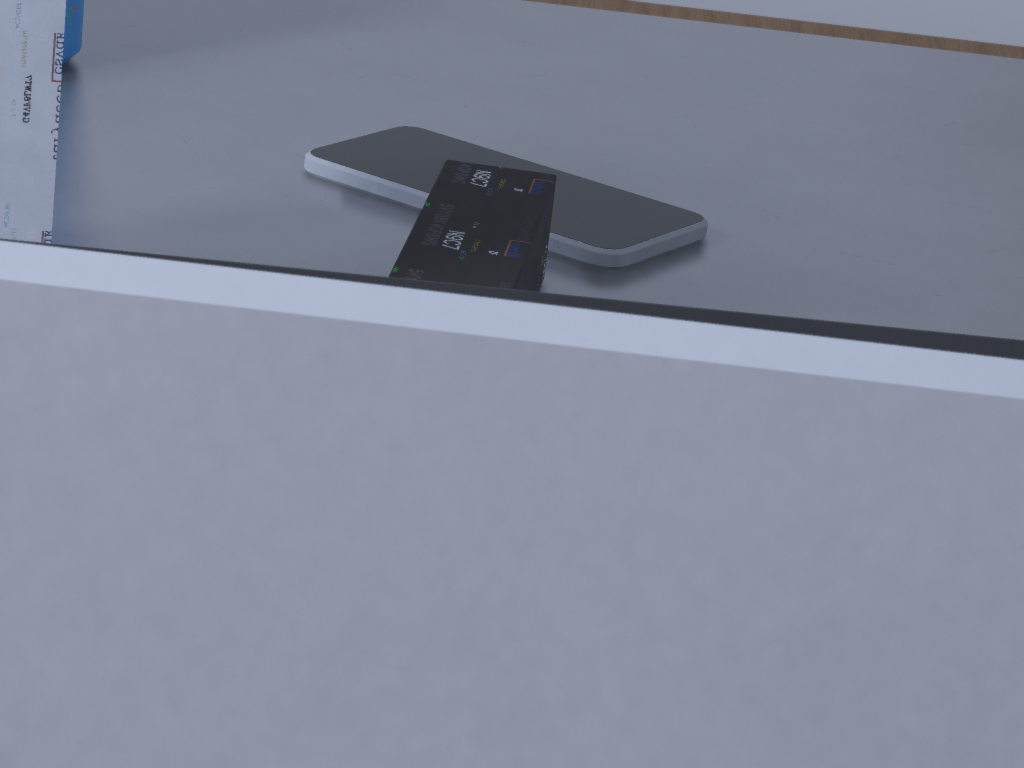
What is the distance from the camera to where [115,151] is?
1.250 metres

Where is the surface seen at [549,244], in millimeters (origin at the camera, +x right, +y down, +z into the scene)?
(14, -54, 1186)

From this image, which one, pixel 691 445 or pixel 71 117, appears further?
pixel 71 117

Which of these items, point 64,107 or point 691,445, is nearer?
point 691,445

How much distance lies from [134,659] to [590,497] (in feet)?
0.281

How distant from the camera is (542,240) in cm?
111.7

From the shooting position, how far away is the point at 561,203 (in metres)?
1.224

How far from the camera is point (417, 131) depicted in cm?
129.8

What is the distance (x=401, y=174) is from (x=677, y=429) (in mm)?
725

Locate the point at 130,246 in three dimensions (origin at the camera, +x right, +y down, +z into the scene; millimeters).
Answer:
(-141, -51, 1140)

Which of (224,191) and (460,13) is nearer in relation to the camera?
(224,191)

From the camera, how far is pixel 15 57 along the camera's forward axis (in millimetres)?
908

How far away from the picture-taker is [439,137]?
129.3cm

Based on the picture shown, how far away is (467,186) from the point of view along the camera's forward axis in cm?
111.7

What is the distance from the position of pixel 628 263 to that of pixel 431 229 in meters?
0.137

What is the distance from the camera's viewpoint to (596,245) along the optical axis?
1.177 metres

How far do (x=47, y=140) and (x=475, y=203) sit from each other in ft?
0.720
